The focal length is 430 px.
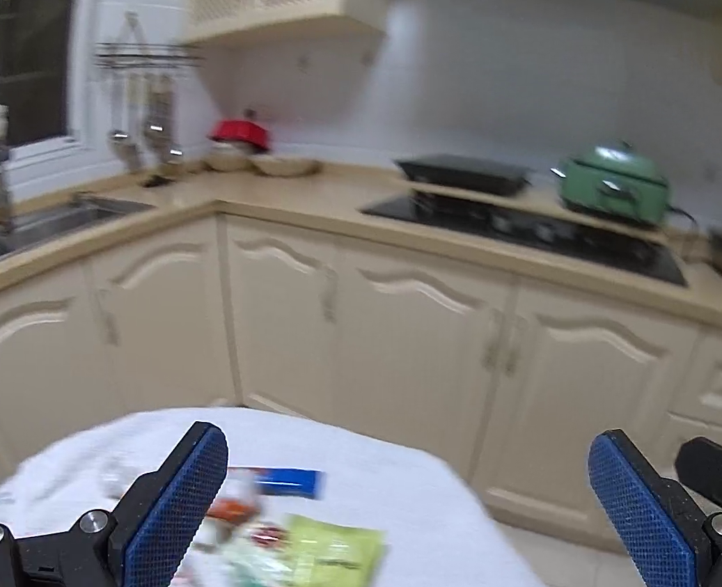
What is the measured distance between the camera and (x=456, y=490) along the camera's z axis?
1.271 feet

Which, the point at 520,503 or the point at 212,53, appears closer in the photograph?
the point at 520,503

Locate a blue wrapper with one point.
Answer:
(290, 482)

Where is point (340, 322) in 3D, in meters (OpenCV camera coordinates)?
(-0.055, 0.077, 1.201)

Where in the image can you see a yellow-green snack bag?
[328,565]

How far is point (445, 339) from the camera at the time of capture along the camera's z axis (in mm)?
1070

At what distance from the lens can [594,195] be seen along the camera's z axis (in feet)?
2.882

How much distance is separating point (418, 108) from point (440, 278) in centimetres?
72.1

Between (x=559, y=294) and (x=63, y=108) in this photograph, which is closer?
(x=559, y=294)

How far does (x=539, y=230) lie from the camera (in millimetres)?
989

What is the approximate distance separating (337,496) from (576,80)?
52.94 inches

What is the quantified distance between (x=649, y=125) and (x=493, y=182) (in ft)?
2.091

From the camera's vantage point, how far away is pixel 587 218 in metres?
0.921

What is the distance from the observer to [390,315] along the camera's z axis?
1.120m

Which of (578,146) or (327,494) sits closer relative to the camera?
(327,494)

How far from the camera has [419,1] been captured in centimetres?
128.1

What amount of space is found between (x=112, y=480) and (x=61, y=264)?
61.7 centimetres

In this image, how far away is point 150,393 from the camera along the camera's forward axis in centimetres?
109.1

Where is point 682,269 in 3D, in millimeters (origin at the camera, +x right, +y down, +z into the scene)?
(768, -66, 868)
